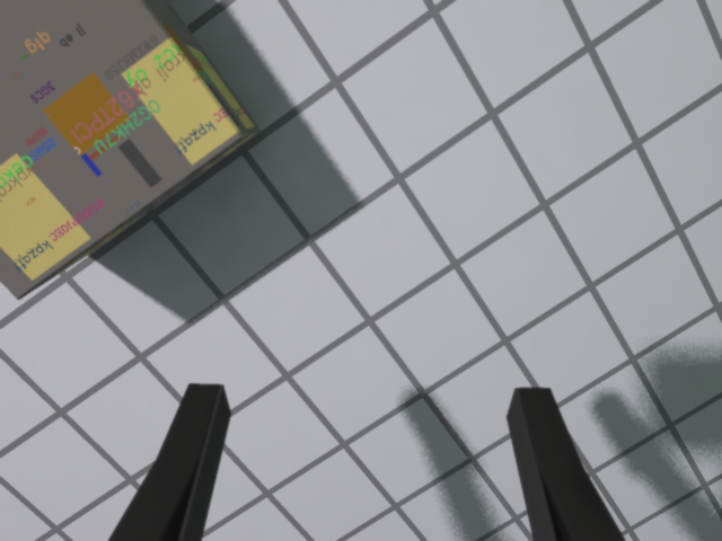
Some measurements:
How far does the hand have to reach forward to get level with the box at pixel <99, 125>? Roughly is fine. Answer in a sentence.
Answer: Along the gripper's pointing direction, the box at pixel <99, 125> lies ahead of the fingertips by 0.06m.
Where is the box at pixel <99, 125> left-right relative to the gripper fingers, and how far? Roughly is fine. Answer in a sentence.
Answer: The left/right displacement of the box at pixel <99, 125> relative to the tool tip is 0.08m left.
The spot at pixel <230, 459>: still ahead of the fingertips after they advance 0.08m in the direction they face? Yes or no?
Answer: No
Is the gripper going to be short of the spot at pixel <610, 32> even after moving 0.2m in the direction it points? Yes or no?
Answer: No
